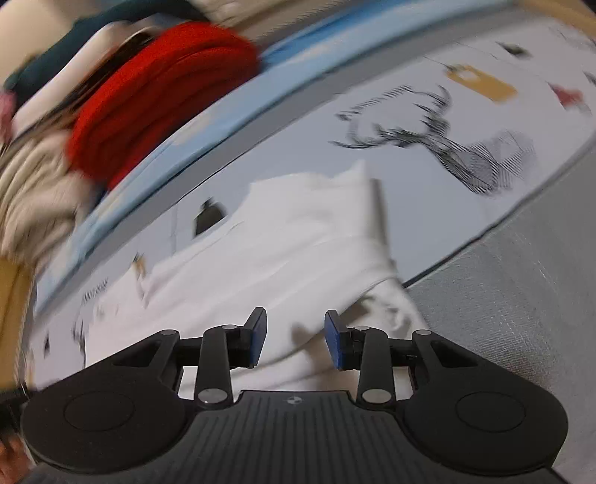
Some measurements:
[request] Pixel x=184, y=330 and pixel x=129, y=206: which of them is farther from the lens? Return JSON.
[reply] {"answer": "pixel x=129, y=206"}
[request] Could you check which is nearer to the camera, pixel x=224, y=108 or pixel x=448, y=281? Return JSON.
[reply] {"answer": "pixel x=448, y=281"}
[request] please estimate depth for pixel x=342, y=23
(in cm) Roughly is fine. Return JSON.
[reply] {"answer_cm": 61}
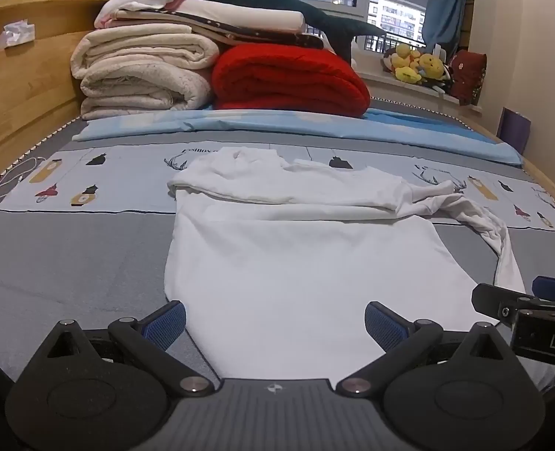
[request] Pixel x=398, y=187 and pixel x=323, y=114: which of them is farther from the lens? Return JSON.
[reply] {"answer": "pixel x=323, y=114"}
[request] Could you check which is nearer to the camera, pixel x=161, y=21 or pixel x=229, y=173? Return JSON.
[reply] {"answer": "pixel x=229, y=173"}
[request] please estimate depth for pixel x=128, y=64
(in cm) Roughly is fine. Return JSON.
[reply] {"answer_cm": 75}
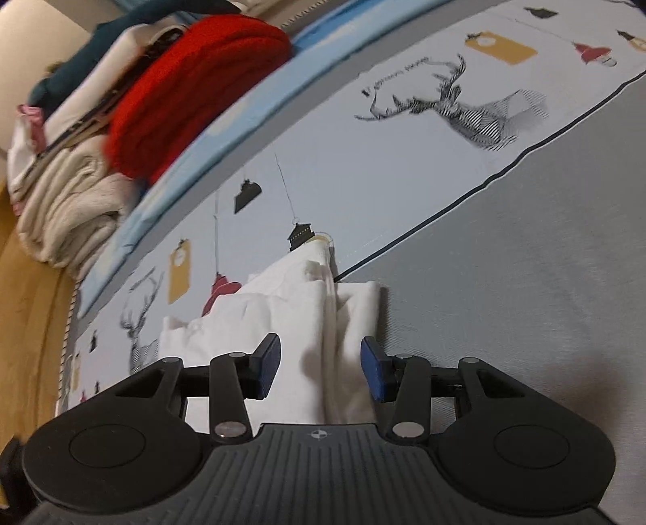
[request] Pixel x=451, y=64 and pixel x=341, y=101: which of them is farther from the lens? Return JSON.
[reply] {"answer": "pixel x=341, y=101"}
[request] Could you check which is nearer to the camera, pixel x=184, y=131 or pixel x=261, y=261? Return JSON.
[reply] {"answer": "pixel x=261, y=261"}
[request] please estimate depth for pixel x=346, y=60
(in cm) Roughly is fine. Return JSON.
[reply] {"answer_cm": 48}
